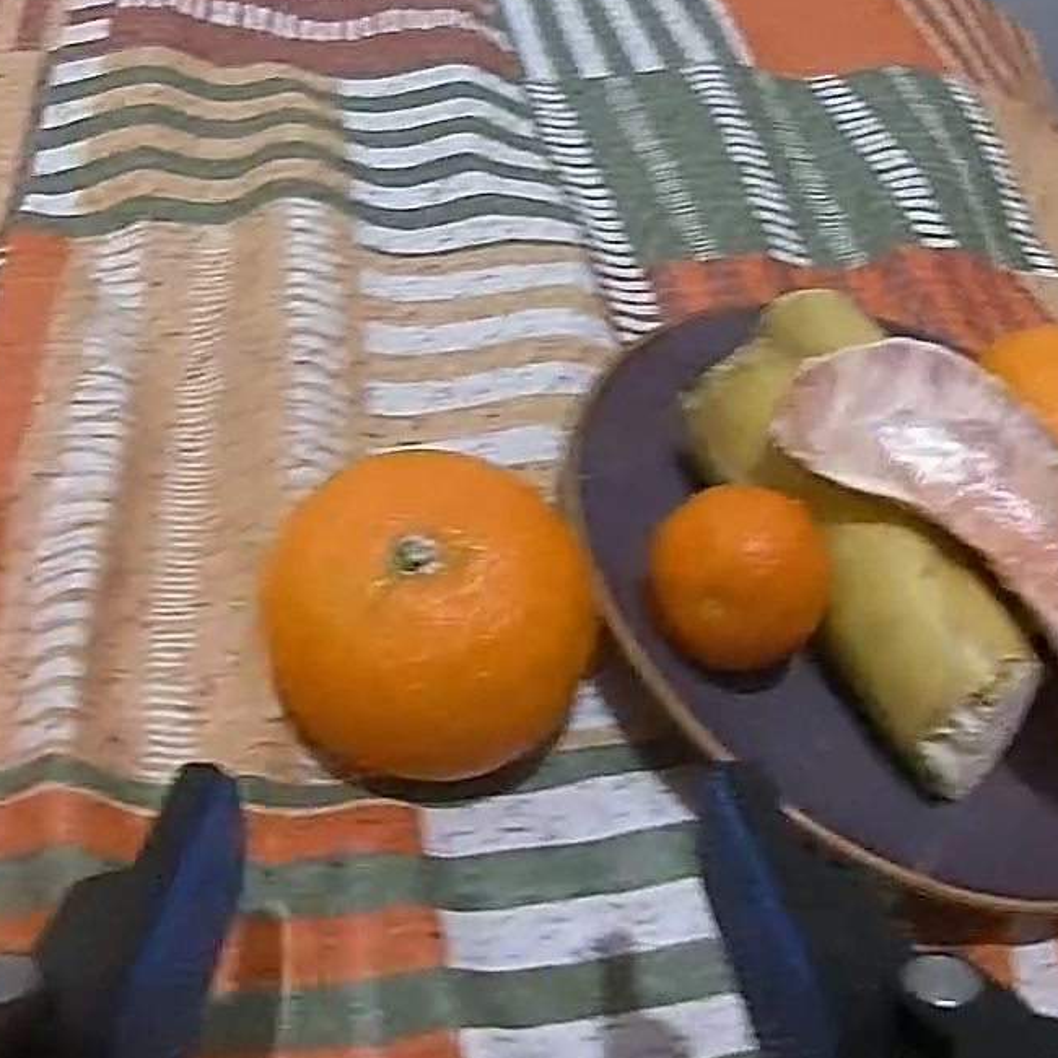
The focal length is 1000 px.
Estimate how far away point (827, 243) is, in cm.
34.5
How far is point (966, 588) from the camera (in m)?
0.184
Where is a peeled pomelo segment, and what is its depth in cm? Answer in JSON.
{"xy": [912, 425], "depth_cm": 19.3}
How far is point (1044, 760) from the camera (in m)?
0.203
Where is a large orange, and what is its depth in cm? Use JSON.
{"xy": [424, 601], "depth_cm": 16.8}
